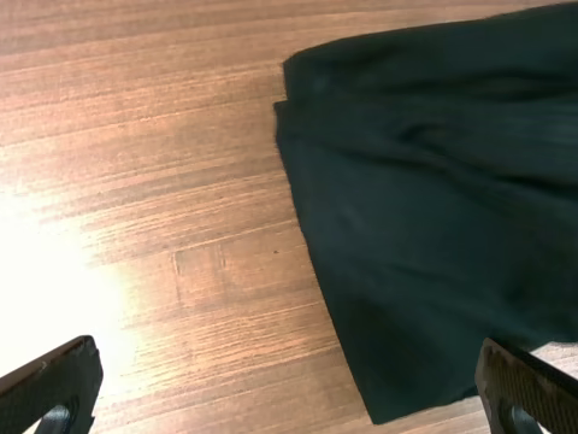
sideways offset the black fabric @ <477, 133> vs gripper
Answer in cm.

Right 16 centimeters.

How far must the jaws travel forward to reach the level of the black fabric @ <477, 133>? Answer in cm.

27 centimeters.

